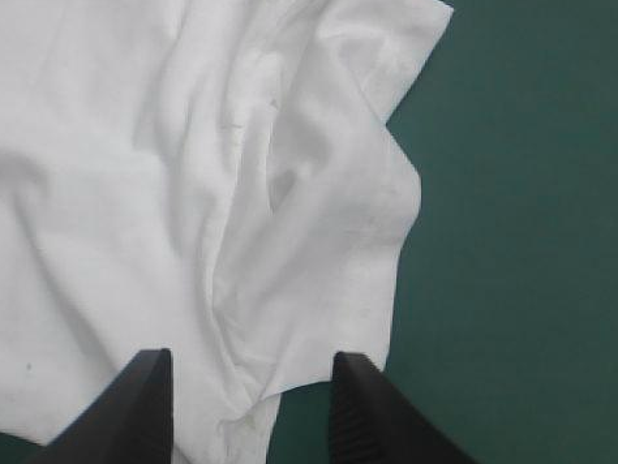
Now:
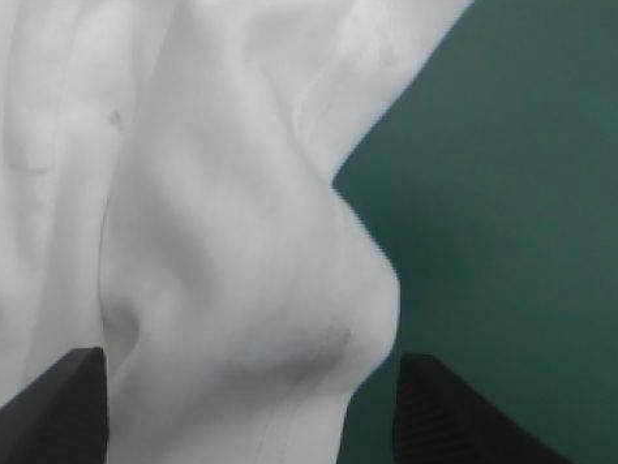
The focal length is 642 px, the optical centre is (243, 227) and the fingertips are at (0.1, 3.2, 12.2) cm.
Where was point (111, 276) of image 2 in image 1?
[274, 169]
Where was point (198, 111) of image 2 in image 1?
[319, 83]
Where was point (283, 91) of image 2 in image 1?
[357, 76]
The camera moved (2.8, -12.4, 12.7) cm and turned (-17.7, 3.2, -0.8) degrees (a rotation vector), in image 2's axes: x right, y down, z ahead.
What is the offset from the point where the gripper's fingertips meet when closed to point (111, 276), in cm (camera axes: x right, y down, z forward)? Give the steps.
Same point in image 1: (274, 169)
Lens distortion: small
Without the rotation = (274, 169) rotated by (17.7, -3.2, 0.8) degrees = (241, -43)
Shift in y = -43 − 276 = -319 px
Pixels from centre = -43 − 227 = -270 px
Depth = (focal length × move down − pixels from centre × move ahead) / shift = (642 × (-12.4) − (-270) × 12.7) / (-319) = (-7960.8 − (-3429)) / (-319) = -4531.8 / (-319) = 14.2 cm
Right of the camera = (x − centre x) × depth / focal length = (111 − 243) × 14.2 / 642 = -2.9 cm
Down from the camera = (y − centre y) × depth / focal length = (276 − 227) × 14.2 / 642 = 1.1 cm
From the fingertips = (right, down, depth) − fingertips = (-2.9, 1.1, 14.2) − (0.1, 3.2, 12.2) = (-3.0, -2.1, 2.0) cm
Between the fingers? no
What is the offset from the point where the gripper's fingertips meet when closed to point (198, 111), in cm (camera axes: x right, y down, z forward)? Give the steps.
Same point in image 1: (319, 83)
Lens distortion: small
Without the rotation = (319, 83) rotated by (17.7, -3.2, 0.8) degrees = (294, -146)
Shift in y = -146 − 111 = -257 px
Pixels from centre = -146 − 227 = -373 px
Depth = (focal length × move down − pixels from centre × move ahead) / shift = (642 × (-12.4) − (-373) × 12.7) / (-257) = (-7960.8 − (-4737.1)) / (-257) = -3223.7 / (-257) = 12.5 cm
Right of the camera = (x − centre x) × depth / focal length = (198 − 243) × 12.5 / 642 = -0.9 cm
Down from the camera = (y − centre y) × depth / focal length = (111 − 227) × 12.5 / 642 = -2.3 cm
From the fingertips = (right, down, depth) − fingertips = (-0.9, -2.3, 12.5) − (0.1, 3.2, 12.2) = (-1.0, -5.5, 0.3) cm
Between the fingers? no
